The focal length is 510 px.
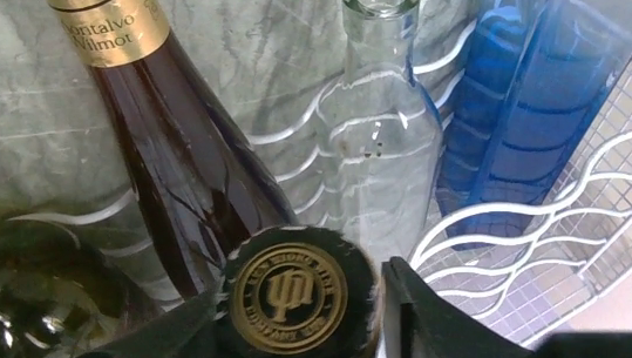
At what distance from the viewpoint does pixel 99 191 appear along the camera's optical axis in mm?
260

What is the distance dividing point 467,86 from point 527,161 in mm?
57

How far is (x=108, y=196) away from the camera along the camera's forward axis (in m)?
0.26

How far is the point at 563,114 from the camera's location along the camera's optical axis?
26.3 cm

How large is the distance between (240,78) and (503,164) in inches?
6.33

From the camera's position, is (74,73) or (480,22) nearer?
(74,73)

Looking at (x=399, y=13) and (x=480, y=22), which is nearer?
(x=399, y=13)

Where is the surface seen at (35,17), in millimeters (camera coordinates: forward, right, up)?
(180, -95, 55)

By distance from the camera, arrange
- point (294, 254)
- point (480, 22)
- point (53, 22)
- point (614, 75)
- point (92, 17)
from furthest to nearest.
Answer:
point (480, 22)
point (614, 75)
point (53, 22)
point (92, 17)
point (294, 254)

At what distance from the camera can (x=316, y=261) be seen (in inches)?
3.99

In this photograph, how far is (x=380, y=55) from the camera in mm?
206

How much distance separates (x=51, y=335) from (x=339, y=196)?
0.15 meters

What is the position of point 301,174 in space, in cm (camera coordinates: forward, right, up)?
(31.6, -0.8, 0.3)

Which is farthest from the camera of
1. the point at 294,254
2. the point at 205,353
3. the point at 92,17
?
the point at 92,17

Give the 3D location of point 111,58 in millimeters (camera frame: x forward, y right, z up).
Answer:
(160, -62, 37)

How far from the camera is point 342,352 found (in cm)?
9.2

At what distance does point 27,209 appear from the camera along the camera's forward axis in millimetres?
246

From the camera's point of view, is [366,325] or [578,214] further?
[578,214]

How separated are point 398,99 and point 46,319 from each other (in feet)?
0.56

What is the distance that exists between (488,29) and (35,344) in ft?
0.84

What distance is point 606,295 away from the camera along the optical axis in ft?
1.24

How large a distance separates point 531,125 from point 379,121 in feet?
0.31

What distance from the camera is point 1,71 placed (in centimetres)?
18.9
